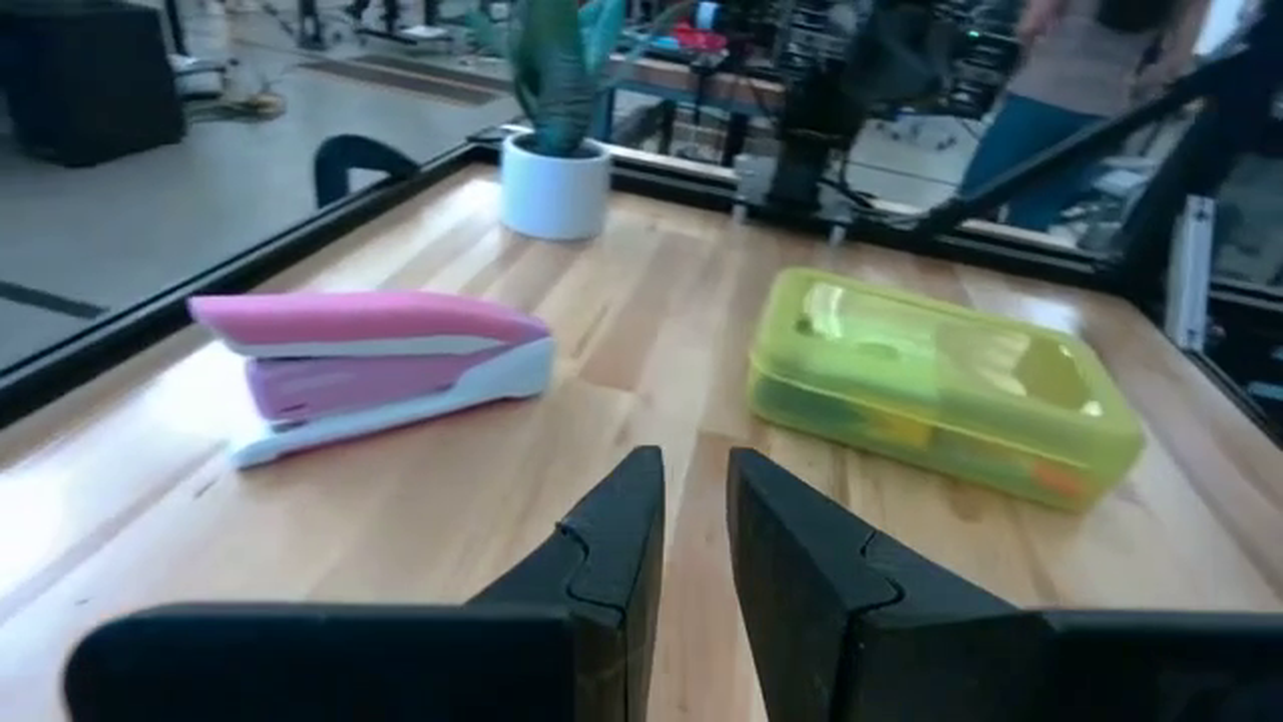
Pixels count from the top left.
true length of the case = 8.2 inches
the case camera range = 14.1 inches
